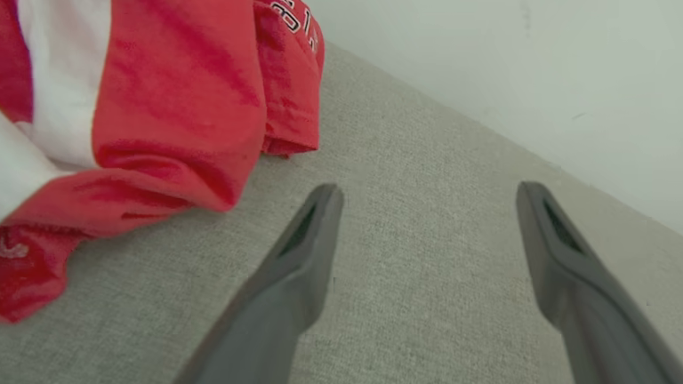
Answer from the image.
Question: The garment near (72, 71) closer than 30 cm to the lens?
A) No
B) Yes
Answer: B

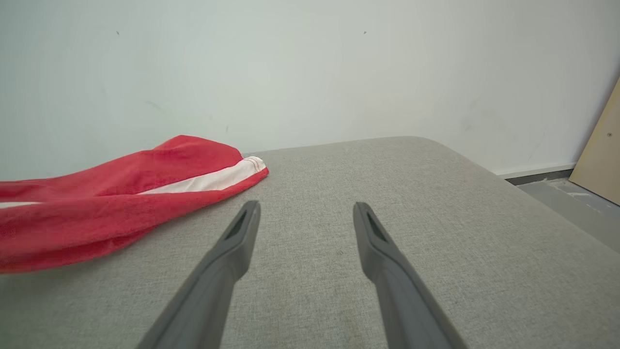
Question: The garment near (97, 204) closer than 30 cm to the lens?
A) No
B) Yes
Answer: B

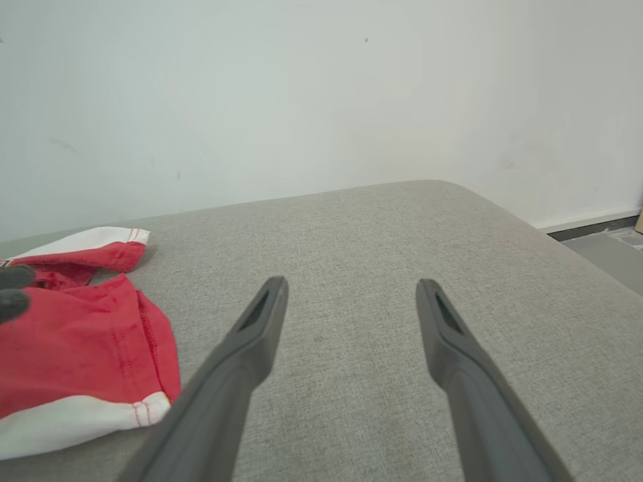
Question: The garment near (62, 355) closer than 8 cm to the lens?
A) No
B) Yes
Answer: A

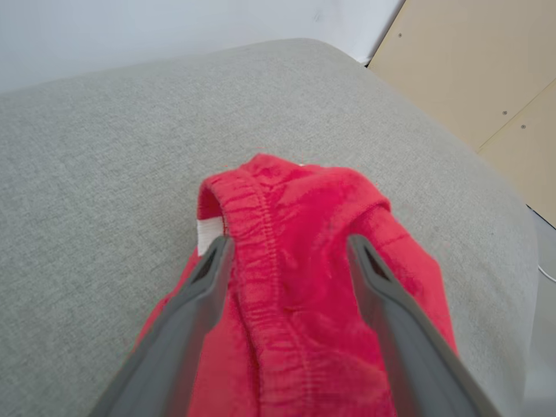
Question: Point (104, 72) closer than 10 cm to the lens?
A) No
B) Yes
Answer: A

